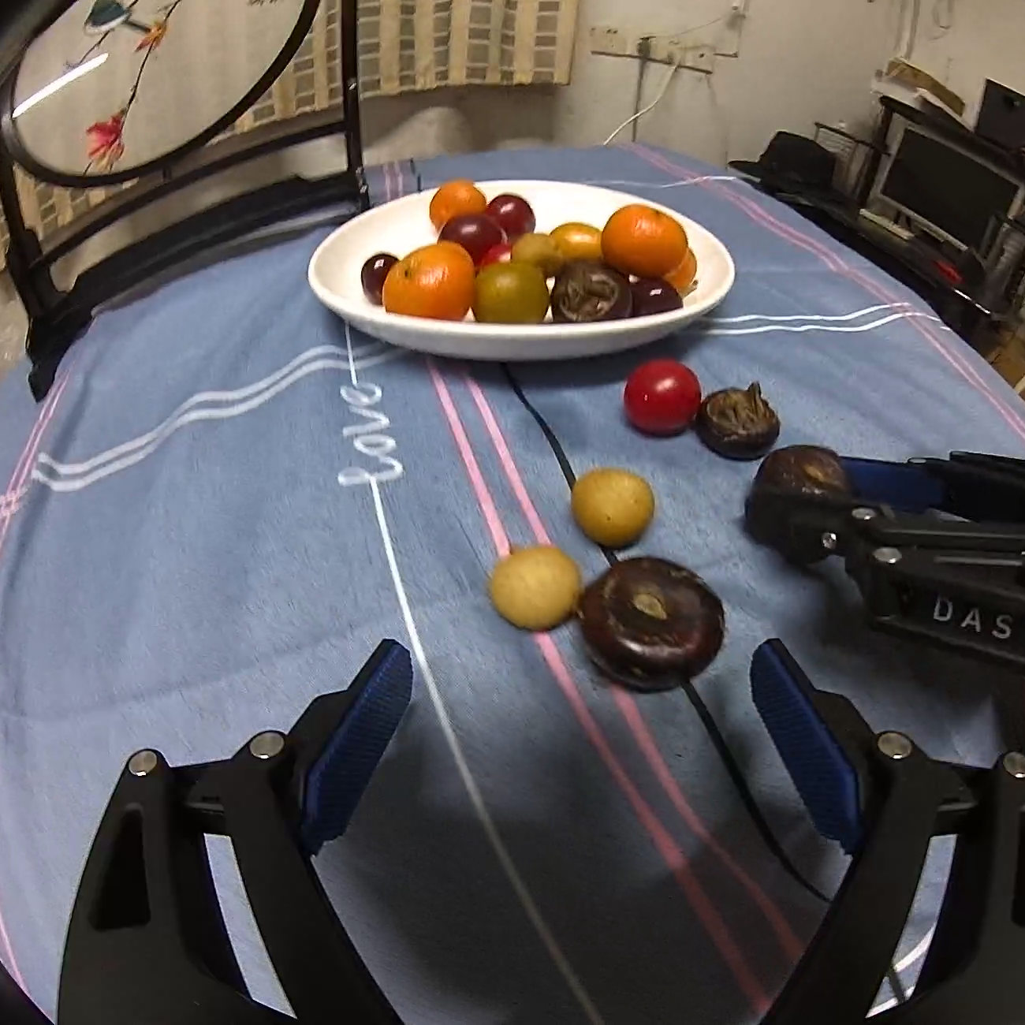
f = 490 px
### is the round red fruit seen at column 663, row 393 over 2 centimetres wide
yes

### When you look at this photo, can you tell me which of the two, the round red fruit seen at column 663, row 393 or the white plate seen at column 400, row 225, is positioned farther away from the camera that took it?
the white plate

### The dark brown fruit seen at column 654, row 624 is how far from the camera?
128 millimetres

